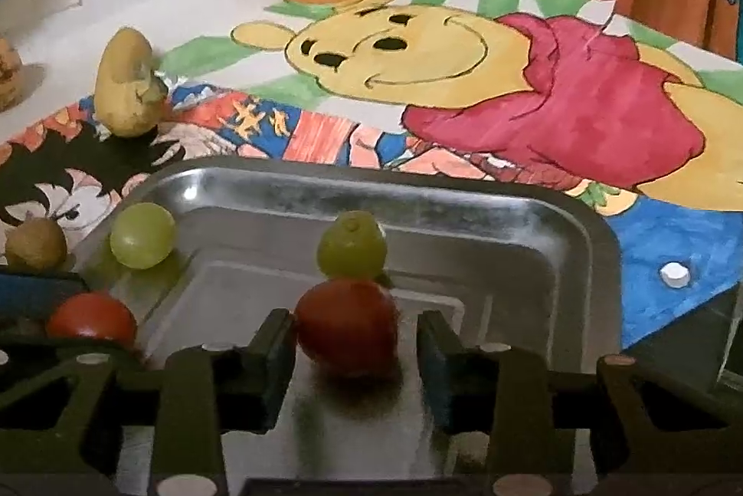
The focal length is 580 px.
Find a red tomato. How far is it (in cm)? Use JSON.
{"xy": [347, 316], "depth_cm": 14.6}
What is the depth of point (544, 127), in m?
0.292
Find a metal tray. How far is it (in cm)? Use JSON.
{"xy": [517, 265], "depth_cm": 20.0}
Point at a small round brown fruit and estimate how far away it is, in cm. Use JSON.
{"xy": [36, 244], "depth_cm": 20.7}
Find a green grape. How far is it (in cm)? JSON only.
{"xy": [142, 234], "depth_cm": 21.4}
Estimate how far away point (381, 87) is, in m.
0.331
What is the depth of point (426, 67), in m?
0.351
